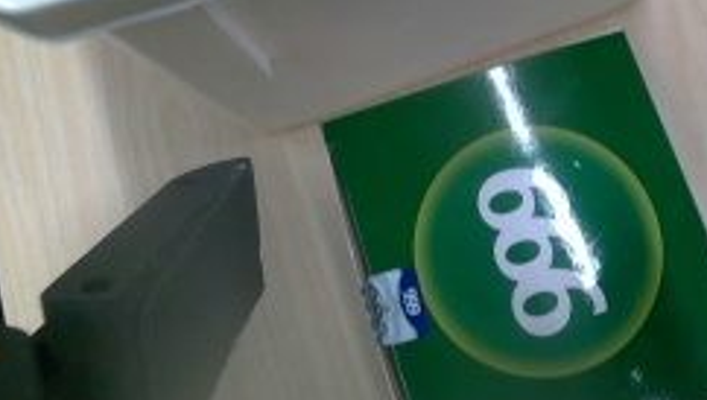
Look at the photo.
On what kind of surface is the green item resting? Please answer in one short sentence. The green item is resting on a light-coloured surface with a wood grain.
From the camera's point of view, is the spot at pixel column 296, row 319 or the spot at pixel column 299, row 1 farther away? Reply in plain English. The spot at pixel column 296, row 319 lies farther out.
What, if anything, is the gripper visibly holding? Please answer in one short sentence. The gripper is not visibly holding anything.
Need depth of the green box located at column 550, row 272 from the camera. (Unit: cm) Reply in plain English. Its depth is about 13.5 centimeters.
Looking at this photo, what's the depth of the spot at pixel column 612, row 71 (cm)? Reply in plain English. Close to 14.0 centimeters.
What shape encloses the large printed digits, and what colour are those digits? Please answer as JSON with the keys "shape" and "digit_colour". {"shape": "circle", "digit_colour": "white"}
If you measured from the camera, would the spot at pixel column 211, row 217 or the spot at pixel column 276, row 170 be closer? Reply in plain English. The spot at pixel column 211, row 217 is the nearer one.
